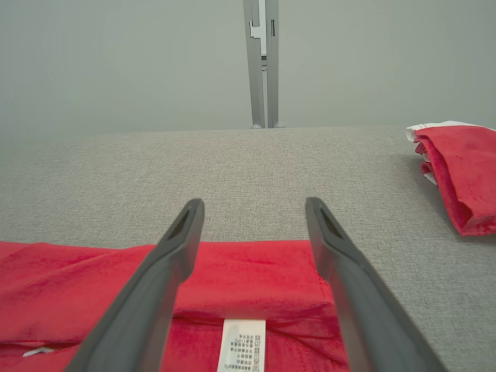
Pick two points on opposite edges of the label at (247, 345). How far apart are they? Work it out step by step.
Physical span: about 2.6 cm
Edges: (221, 345), (265, 346)
Span in pixels = sqrt((265 - 221)^2 + (346 - 345)^2) = 44 px
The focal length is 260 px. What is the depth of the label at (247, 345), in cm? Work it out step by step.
Depth = focal length * physical span / span in pixels = 260 * 2.6 / 44 = 15.4 cm
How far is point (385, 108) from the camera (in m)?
0.692
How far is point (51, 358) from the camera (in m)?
0.154
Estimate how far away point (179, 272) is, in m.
0.080
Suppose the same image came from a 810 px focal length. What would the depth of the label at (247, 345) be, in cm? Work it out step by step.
Depth = focal length * physical span / span in pixels = 810 * 2.6 / 44 = 47.9 cm
